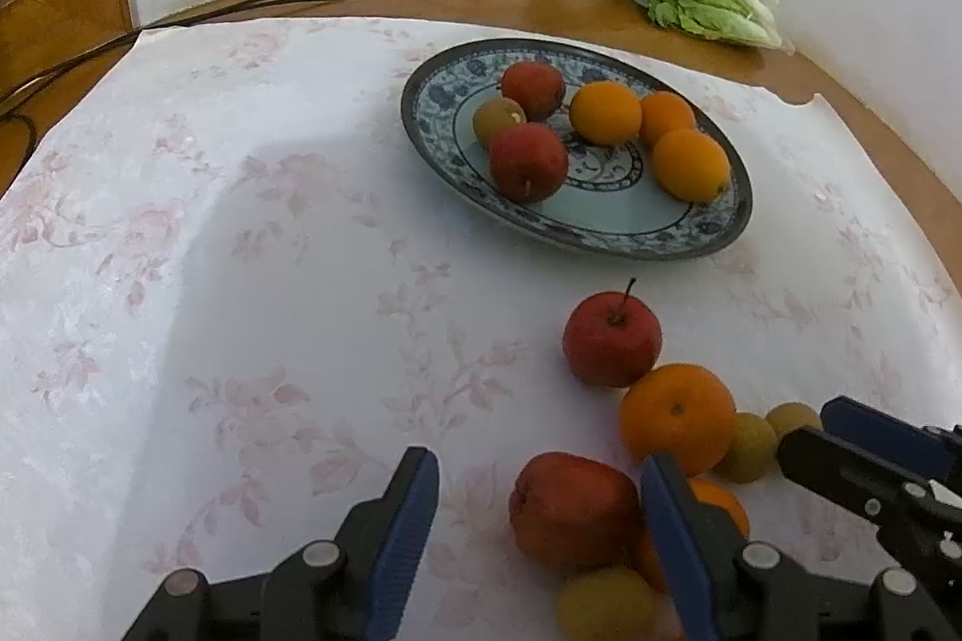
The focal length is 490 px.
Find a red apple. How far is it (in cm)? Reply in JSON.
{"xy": [611, 341], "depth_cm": 14.5}
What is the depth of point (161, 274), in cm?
14.1
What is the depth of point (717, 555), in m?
0.077
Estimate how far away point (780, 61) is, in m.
0.469
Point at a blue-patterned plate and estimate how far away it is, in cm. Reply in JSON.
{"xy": [611, 208], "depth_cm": 20.9}
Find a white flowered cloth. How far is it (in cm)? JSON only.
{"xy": [225, 295], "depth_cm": 14.5}
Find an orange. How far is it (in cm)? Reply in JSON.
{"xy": [677, 410], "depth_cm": 13.2}
